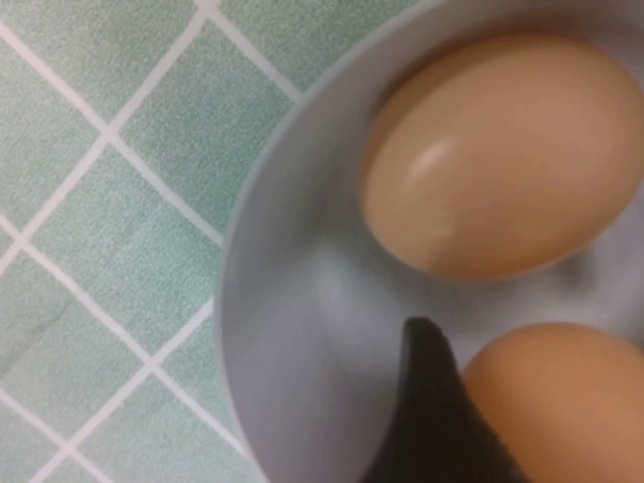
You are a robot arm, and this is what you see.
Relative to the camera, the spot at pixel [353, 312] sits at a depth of 15 centimeters.
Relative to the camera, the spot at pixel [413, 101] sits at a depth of 11 centimeters.
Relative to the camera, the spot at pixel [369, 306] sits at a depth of 15 centimeters.
